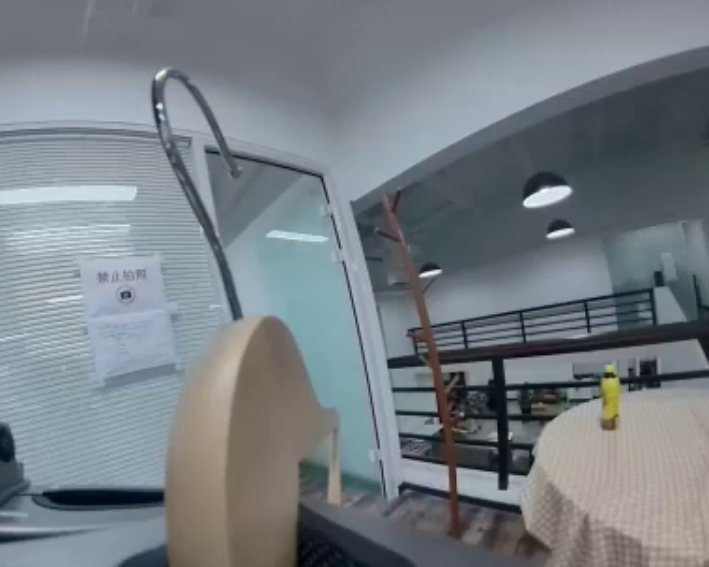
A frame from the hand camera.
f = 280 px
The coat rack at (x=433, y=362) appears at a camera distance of forty-two inches.
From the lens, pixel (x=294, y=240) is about seventy-three inches away.
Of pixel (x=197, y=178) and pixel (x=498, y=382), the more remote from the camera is pixel (x=498, y=382).
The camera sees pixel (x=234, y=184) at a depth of sixty-two inches.
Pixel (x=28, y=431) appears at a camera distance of eighteen inches.
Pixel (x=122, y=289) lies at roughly thirty-four inches from the camera.
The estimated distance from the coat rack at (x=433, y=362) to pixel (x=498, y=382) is thirty-three inches.
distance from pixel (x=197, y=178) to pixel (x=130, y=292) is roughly twenty-seven inches
